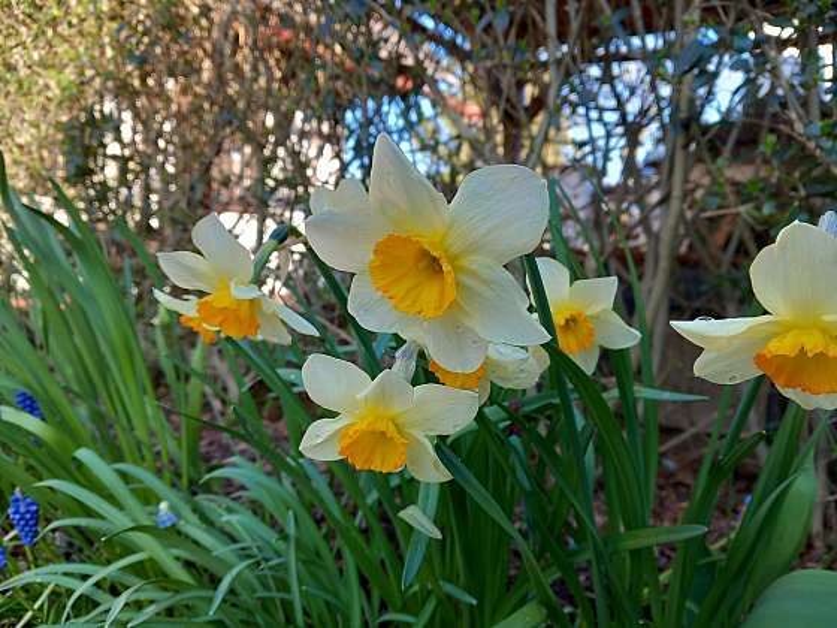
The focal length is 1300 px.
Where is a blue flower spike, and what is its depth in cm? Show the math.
Pixel: (24, 516)
Edges: (18, 489), (30, 546)
Apparent span = sqrt((30 - 18)**2 + (546 - 489)**2) = 58 px
Actual span ~ 3.6 cm
Depth = focal length * actual span / apparent span = 1300 * 3.6 / 58 = 80.7 cm
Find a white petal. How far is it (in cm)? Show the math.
Pixel: (724, 329)
Edges: (677, 332), (779, 325)
Apparent span = sqrt((779 - 677)**2 + (332 - 325)**2) = 102 px
Actual span ~ 3.5 cm
Depth = focal length * actual span / apparent span = 1300 * 3.5 / 102 = 44.6 cm
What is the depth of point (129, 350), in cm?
88.8
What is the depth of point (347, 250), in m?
0.46
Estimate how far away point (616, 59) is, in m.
1.08
